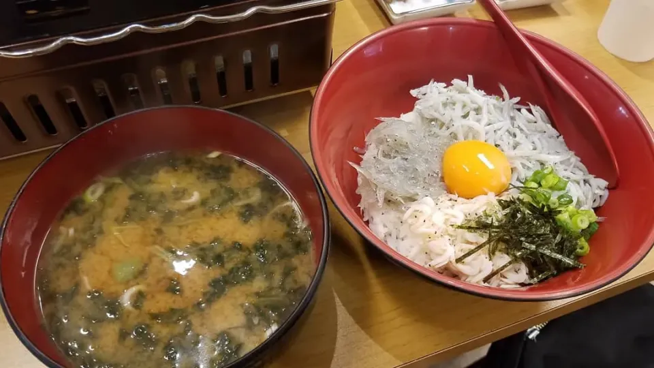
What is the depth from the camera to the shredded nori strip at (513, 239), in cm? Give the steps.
Edge pixels: (457, 227), (582, 264)
Physical size across the view ≈ 6.5 cm
Apparent size = √((582 − 457)² + (264 − 227)²) = 130 px
Focal length ≈ 480 px
Distance from the camera = focal length × physical size / apparent size = 480 × 6.5 / 130 = 24.0 cm
